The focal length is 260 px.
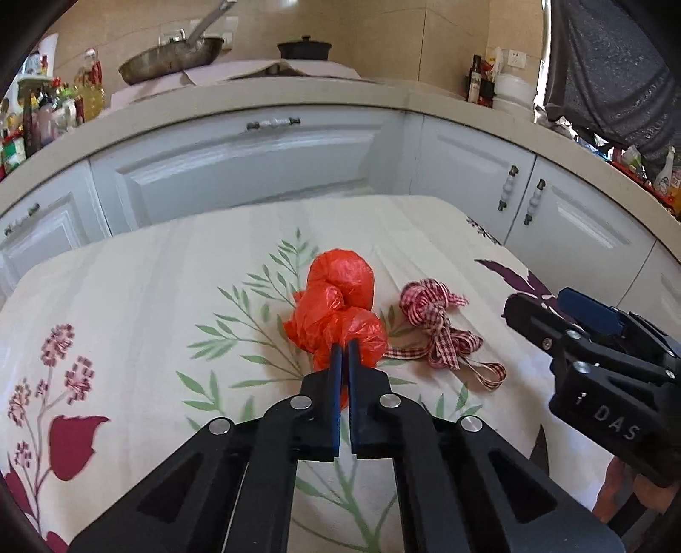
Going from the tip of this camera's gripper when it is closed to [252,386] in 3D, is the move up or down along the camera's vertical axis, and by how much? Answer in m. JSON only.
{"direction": "down", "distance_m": 0.024}

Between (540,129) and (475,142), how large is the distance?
187 mm

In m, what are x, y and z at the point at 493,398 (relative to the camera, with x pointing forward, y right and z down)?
(0.139, 0.098, 0.074)

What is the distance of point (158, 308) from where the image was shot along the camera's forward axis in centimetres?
17.4

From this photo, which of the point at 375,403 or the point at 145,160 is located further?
the point at 145,160

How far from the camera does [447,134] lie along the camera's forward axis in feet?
1.861

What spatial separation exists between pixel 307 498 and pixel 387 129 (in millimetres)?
778

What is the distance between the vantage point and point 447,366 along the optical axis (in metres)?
0.157

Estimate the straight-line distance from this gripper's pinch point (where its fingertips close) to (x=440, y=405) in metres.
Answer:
0.069

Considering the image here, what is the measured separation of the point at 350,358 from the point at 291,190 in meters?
0.566

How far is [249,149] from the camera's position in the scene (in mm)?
469

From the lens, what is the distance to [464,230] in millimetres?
304

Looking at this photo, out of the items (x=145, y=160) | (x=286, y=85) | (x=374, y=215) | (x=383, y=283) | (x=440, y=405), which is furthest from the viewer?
(x=286, y=85)

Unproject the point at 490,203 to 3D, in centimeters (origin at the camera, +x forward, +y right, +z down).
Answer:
(55.3, 36.3, -20.3)

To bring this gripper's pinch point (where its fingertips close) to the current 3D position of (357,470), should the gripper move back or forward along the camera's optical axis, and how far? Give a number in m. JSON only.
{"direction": "back", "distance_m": 0.022}

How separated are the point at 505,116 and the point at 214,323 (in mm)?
646

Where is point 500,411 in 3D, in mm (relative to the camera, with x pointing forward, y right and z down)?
(131, 100, 81)

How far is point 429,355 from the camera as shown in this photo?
0.155 meters

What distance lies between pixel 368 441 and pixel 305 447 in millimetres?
19

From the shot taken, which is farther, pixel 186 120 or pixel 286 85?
pixel 286 85

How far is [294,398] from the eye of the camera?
0.260 ft

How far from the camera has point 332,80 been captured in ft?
1.467

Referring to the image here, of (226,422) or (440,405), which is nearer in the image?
(226,422)

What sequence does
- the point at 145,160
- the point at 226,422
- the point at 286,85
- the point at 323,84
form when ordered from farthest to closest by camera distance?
the point at 323,84 → the point at 286,85 → the point at 145,160 → the point at 226,422

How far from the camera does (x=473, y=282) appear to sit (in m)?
0.225

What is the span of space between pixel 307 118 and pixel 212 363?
21.58 inches

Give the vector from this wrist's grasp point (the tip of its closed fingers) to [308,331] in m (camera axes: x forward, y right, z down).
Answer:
(0.006, -0.019, -0.011)
